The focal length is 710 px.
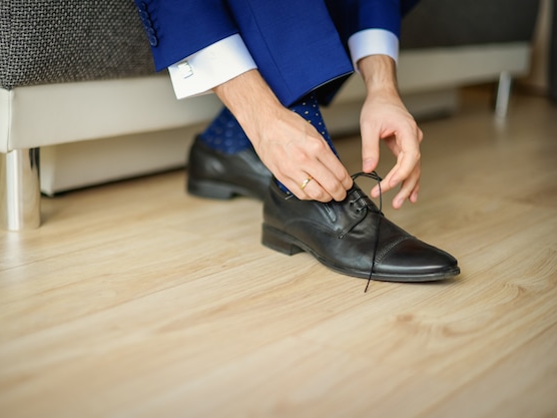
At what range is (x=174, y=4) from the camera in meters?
0.85

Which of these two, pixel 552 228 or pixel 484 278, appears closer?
pixel 484 278

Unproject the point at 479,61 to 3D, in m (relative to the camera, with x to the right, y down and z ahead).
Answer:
(0.62, -0.45, 2.20)

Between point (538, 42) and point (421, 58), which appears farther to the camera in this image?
point (538, 42)

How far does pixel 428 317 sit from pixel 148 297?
313 millimetres

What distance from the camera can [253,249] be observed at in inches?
39.8

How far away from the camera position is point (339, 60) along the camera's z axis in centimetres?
88

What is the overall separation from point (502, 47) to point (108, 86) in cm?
158

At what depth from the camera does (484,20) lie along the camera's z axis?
84.4 inches

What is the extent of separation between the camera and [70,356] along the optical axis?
66cm

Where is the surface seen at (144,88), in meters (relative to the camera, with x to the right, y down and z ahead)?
(-0.22, -0.20, 1.18)

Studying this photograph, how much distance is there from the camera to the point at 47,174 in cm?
119

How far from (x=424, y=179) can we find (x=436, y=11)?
64 centimetres

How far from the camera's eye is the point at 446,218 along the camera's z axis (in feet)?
3.88

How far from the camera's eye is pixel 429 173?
1512 mm

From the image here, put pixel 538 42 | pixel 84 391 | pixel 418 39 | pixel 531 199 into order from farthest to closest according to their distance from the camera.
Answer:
pixel 538 42, pixel 418 39, pixel 531 199, pixel 84 391

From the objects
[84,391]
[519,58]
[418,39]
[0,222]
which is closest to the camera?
[84,391]

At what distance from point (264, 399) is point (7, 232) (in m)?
0.59

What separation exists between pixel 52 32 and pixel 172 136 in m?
0.47

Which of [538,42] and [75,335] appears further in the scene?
[538,42]

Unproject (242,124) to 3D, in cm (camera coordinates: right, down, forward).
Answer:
(-4, -11, 90)

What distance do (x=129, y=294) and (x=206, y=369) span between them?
209mm

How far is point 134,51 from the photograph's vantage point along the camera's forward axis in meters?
1.11
